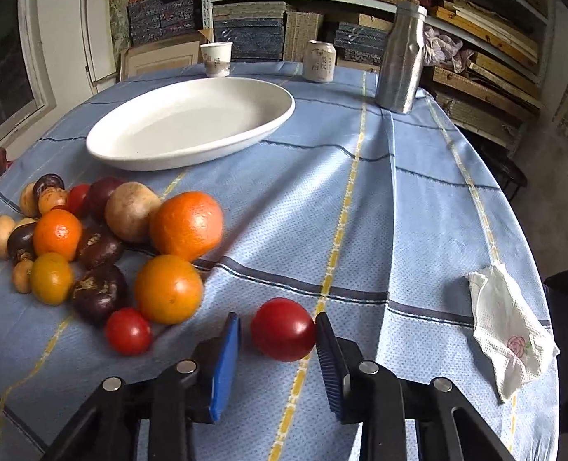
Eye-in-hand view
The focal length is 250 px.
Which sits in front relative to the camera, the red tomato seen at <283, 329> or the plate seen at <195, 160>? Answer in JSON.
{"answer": "red tomato"}
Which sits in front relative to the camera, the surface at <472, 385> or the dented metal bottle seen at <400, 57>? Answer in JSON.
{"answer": "surface at <472, 385>"}
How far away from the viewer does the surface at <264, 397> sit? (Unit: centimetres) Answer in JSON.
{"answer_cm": 10.2}
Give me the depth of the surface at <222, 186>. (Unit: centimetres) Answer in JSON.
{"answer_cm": 21.2}
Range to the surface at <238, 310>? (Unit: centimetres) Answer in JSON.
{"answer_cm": 13.6}
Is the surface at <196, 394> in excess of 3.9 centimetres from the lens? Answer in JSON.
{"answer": true}
